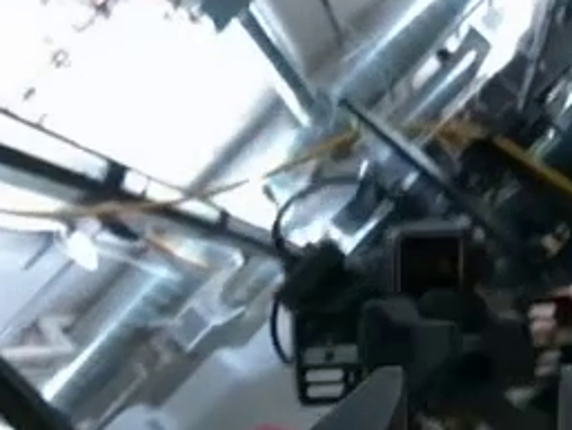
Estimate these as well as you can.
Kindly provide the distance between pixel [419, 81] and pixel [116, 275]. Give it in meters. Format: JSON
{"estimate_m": 2.46}
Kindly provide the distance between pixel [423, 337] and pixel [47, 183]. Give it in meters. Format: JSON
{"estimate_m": 2.48}
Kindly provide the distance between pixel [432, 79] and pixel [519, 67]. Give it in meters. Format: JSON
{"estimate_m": 0.63}
